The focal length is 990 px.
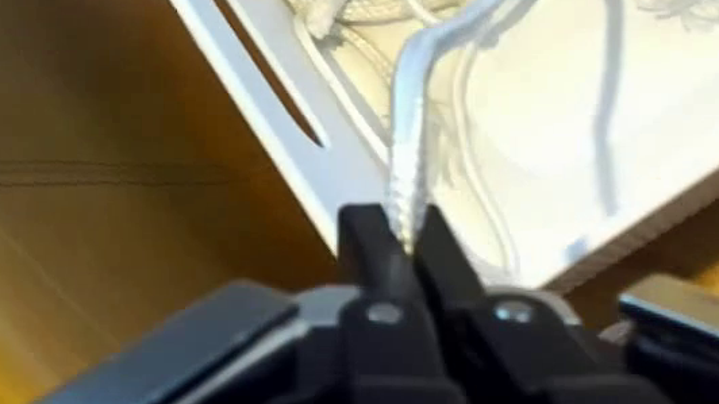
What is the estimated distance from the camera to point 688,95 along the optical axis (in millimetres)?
460

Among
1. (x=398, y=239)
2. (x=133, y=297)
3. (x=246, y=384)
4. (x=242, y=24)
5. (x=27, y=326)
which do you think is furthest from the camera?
(x=242, y=24)

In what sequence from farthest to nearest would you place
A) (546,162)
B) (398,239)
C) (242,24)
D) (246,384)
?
(546,162)
(242,24)
(398,239)
(246,384)

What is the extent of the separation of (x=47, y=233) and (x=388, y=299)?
21.7 centimetres

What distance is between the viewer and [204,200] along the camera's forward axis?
0.434 metres

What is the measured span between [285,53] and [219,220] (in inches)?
3.28

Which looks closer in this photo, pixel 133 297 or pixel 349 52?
pixel 133 297

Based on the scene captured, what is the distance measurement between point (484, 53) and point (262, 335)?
387 millimetres

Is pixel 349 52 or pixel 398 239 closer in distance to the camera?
pixel 398 239

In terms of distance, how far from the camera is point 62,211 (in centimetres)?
34.1

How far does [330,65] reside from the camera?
0.493m

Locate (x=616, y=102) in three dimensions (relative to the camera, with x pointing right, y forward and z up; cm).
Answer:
(11.5, 47.0, 4.6)

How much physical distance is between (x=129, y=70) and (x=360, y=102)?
0.113 meters

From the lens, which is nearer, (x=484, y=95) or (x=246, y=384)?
(x=246, y=384)

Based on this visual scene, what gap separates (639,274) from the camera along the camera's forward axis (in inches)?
18.59

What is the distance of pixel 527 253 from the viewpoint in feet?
1.566

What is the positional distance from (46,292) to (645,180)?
11.00 inches

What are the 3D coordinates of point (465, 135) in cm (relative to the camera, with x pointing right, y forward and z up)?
(5.0, 48.8, 3.2)

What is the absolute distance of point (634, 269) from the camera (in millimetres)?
473

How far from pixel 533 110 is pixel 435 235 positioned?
0.336m

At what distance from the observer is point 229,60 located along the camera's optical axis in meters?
0.363

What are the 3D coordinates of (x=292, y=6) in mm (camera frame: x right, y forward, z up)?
(-36, 516, 103)

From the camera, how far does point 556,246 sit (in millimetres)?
474
